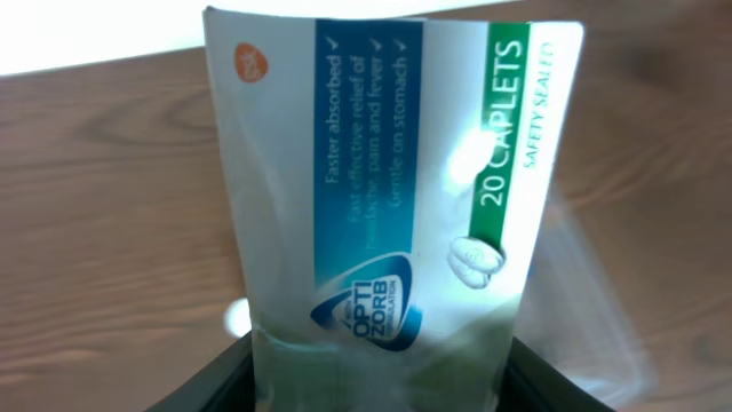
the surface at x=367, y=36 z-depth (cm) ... 6
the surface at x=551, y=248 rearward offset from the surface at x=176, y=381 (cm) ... 10
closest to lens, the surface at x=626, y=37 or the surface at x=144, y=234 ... surface at x=144, y=234
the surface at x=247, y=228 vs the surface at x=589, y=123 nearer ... surface at x=247, y=228
